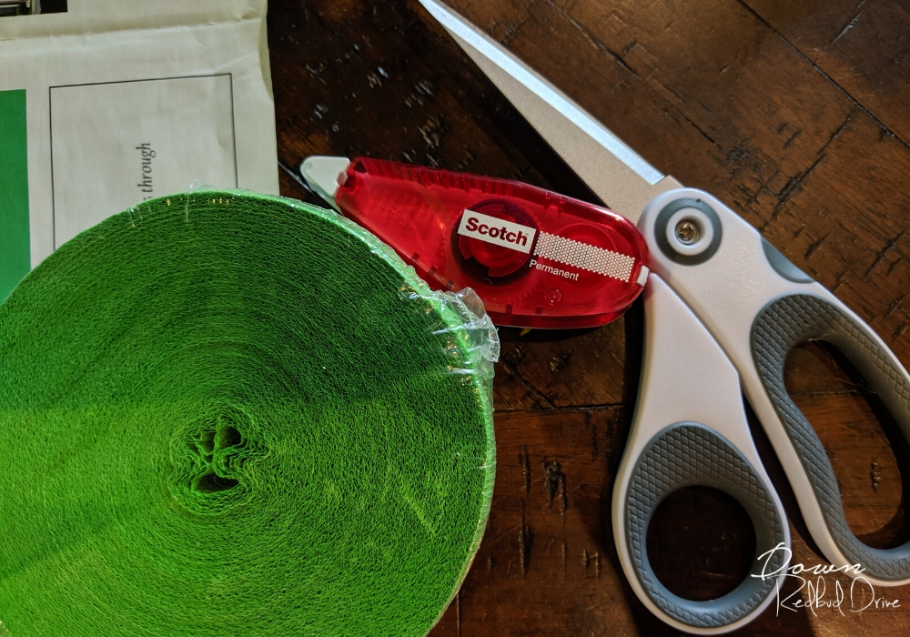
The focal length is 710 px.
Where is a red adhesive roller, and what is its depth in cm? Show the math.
Location: (501, 242)
Edges: (340, 187), (641, 288)
Apparent size = sqrt((641 - 340)^2 + (288 - 187)^2) = 317 px
Real size: about 9.0 cm
Depth = focal length * real size / apparent size = 710 * 9.0 / 317 = 20.2 cm
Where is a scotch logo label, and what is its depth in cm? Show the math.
Location: (497, 231)
Edges: (461, 221), (533, 241)
Apparent size = sqrt((533 - 461)^2 + (241 - 221)^2) = 75 px
Real size: about 2.1 cm
Depth = focal length * real size / apparent size = 710 * 2.1 / 75 = 19.9 cm
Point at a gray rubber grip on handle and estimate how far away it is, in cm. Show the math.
Location: (702, 470)
Edges: (676, 424), (727, 624)
Apparent size = sqrt((727 - 676)^2 + (624 - 424)^2) = 206 px
Real size: about 5.9 cm
Depth = focal length * real size / apparent size = 710 * 5.9 / 206 = 20.3 cm
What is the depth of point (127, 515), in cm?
15.3
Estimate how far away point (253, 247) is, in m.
0.148
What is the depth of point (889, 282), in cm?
21.5
